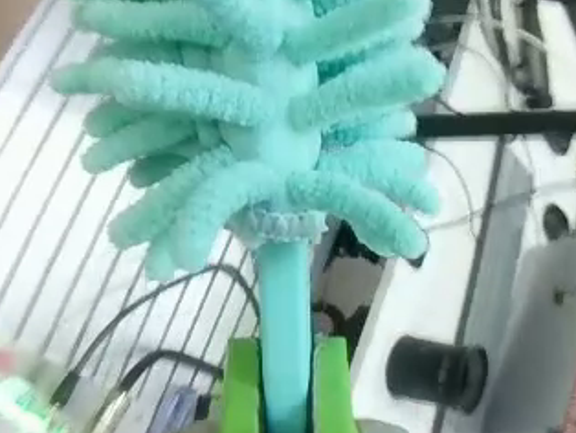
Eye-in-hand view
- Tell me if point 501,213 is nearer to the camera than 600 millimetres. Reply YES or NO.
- NO
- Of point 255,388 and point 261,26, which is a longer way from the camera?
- Seen from the camera, of point 255,388 and point 261,26 the further one is point 255,388.
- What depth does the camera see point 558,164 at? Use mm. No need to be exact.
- The distance from the camera to point 558,164 is 1167 millimetres.
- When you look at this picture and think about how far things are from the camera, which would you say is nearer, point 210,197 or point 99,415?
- When point 210,197 and point 99,415 are compared by distance to the camera, the closer is point 210,197.
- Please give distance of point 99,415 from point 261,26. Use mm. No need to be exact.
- The straight-line distance between point 99,415 and point 261,26 is 563 millimetres.
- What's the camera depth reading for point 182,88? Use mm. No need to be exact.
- Measured from the camera, point 182,88 is 103 millimetres away.
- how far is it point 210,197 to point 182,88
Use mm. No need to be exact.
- In the real scene, point 210,197 and point 182,88 are separated by 18 millimetres, point to point.
